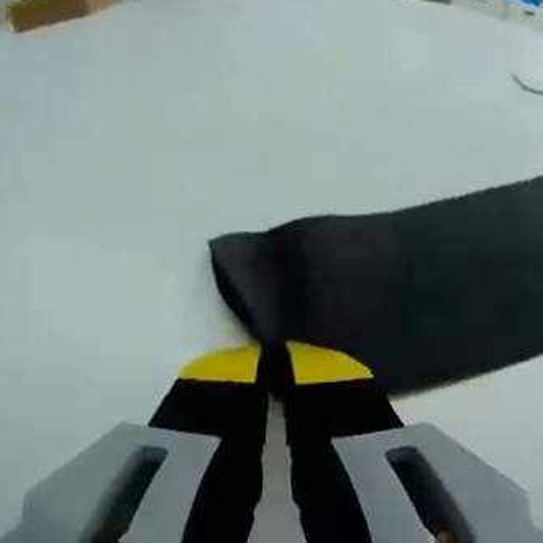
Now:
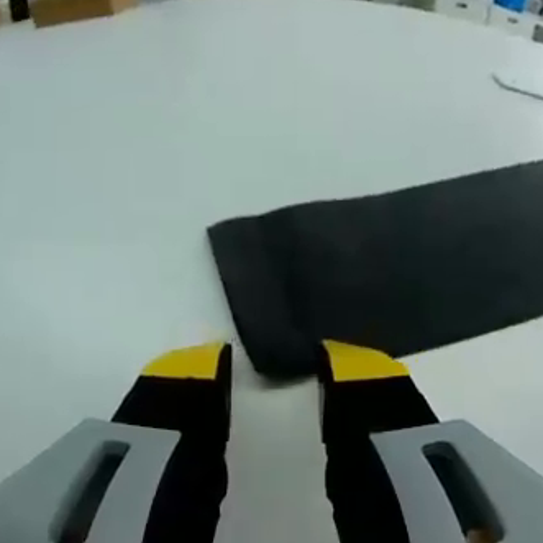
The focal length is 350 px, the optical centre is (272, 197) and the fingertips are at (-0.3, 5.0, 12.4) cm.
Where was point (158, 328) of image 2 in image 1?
[164, 341]
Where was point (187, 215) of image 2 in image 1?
[189, 226]
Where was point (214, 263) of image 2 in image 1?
[217, 277]
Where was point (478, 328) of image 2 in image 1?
[495, 361]
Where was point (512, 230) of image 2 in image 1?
[533, 252]
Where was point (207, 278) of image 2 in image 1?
[212, 291]
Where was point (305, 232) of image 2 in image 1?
[314, 249]
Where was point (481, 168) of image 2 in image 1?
[502, 181]
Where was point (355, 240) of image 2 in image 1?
[367, 259]
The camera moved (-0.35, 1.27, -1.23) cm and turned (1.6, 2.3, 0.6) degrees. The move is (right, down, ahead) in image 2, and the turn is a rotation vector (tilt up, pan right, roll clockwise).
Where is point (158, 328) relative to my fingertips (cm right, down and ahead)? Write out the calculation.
In image 1: (164, 341)
Lens distortion: too large to triangulate
Depth by eye ≈ 13.9 cm
Right of the camera ≈ -5.0 cm
Down from the camera ≈ 5.7 cm
Offset = (right, down, depth) − fingertips = (-5.0, 5.7, 13.9) − (-0.3, 5.0, 12.4) = (-4.7, 0.7, 1.5) cm
Between the fingers? maybe
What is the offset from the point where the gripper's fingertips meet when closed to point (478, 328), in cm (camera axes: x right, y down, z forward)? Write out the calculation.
In image 1: (495, 361)
Lens distortion: too large to triangulate
Depth by eye ≈ 13.4 cm
Right of the camera ≈ 9.6 cm
Down from the camera ≈ 6.1 cm
Offset = (right, down, depth) − fingertips = (9.6, 6.1, 13.4) − (-0.3, 5.0, 12.4) = (9.9, 1.1, 1.0) cm
Between the fingers? no
